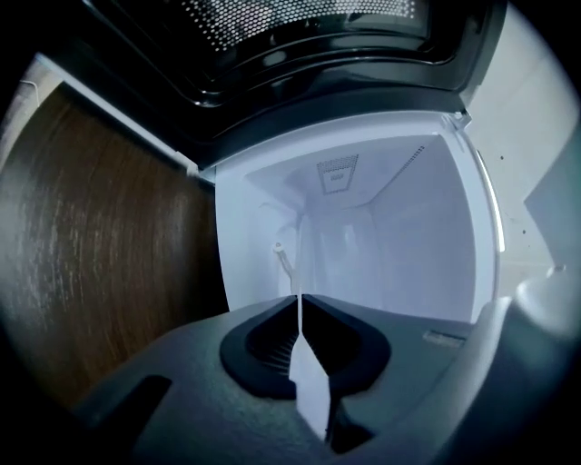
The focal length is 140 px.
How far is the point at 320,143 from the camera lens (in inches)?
3.48

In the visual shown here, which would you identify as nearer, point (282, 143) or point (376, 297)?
point (282, 143)

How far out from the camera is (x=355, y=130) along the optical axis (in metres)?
0.080

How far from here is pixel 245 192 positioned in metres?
0.115

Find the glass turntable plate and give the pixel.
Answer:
(311, 386)

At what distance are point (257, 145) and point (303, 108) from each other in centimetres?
4.9

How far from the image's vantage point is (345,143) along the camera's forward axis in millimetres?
85

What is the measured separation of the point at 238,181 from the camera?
0.357 feet

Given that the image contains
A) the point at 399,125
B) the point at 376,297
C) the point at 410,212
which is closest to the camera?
the point at 399,125

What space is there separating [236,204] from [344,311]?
0.369 ft

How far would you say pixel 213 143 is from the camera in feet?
0.259

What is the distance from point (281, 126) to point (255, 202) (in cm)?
7.5

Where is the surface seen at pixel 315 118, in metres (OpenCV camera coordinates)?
(0.014, -0.070, 0.072)

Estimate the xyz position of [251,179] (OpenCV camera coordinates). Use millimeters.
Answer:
(-37, -45, 116)

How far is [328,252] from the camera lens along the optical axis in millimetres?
332

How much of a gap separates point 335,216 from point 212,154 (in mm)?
294

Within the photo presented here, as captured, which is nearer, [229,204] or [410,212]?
[229,204]

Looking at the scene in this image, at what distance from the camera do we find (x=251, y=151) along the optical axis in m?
0.101
